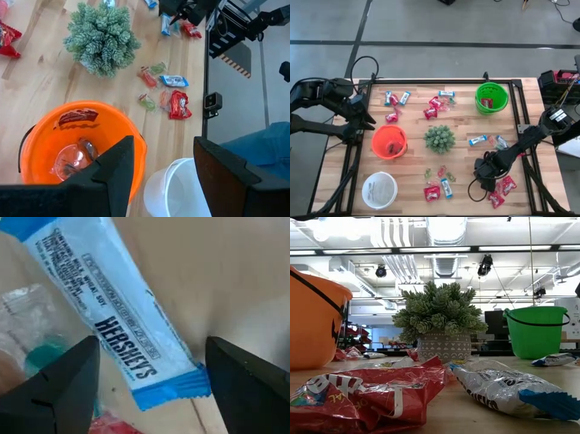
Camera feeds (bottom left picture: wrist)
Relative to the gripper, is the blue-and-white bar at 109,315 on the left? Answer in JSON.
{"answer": true}
